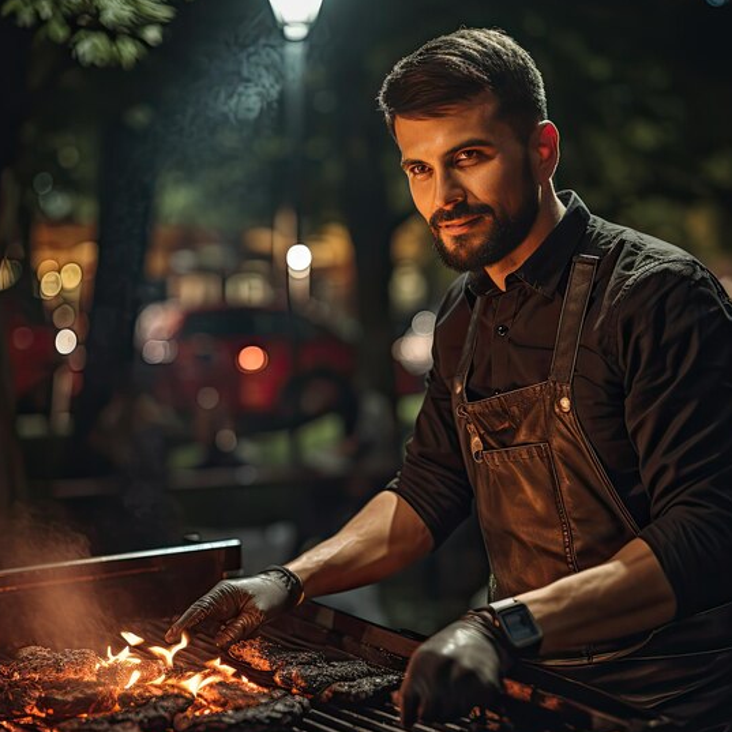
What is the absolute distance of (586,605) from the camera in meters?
2.74

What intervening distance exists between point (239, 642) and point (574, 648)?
3.51ft

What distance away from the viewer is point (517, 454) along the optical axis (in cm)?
327

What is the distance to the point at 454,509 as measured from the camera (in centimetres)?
379

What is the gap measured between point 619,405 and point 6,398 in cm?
643

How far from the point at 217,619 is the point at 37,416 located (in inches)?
654

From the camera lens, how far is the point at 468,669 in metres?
2.54

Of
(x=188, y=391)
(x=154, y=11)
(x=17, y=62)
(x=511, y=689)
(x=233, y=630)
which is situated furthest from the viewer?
(x=188, y=391)

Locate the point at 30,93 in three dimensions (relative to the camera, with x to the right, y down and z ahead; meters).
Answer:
(-1.96, -1.59, 7.40)

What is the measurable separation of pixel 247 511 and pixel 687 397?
11148 mm

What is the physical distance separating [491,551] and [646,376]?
799mm

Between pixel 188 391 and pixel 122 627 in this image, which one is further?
pixel 188 391

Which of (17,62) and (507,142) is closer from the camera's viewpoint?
(507,142)

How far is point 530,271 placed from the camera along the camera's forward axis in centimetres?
335

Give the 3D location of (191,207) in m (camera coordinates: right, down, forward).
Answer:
(-4.01, -3.63, 29.01)

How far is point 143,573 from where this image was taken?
3.90 meters

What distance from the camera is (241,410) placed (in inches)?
733

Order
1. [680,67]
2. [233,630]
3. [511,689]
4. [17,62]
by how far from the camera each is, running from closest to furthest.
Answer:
[511,689] → [233,630] → [17,62] → [680,67]

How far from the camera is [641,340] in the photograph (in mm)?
2946

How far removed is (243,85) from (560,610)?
5185 mm

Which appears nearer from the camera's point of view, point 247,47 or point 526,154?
point 526,154

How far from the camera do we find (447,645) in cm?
258

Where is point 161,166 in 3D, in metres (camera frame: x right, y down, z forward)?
(-1.38, -1.34, 8.51)
